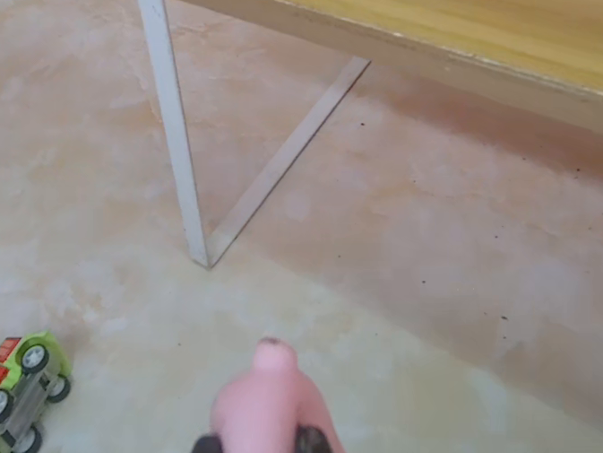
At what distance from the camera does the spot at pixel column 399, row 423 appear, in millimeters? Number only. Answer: 269
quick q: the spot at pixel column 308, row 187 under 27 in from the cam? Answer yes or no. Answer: yes
